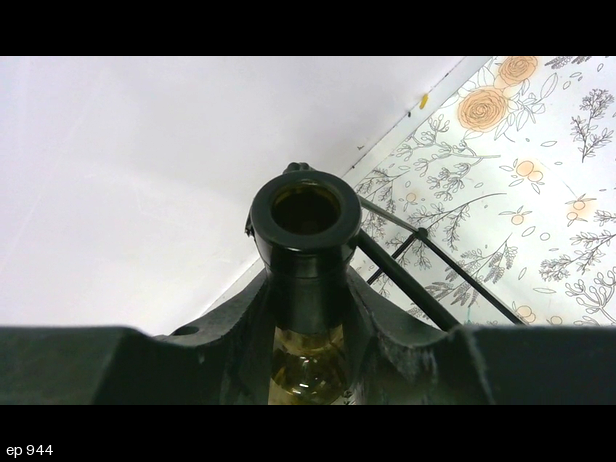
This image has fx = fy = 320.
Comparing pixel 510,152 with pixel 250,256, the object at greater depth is pixel 250,256.
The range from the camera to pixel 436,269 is 28.3 cm.
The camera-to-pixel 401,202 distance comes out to 30.7 cm.
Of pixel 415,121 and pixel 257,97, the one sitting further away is pixel 415,121.
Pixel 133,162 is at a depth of 19.6 cm.
